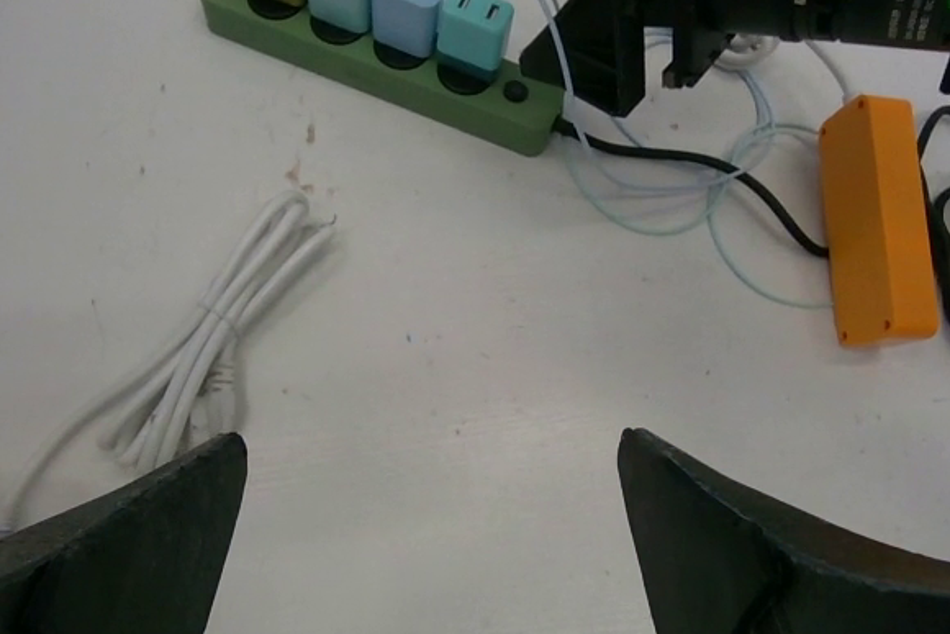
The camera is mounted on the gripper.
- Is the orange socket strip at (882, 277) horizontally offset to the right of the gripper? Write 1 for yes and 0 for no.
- 1
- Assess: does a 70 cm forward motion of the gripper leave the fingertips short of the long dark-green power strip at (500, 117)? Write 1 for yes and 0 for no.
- 0
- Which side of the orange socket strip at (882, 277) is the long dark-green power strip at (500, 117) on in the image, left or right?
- left
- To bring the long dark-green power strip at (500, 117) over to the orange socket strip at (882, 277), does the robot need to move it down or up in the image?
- down
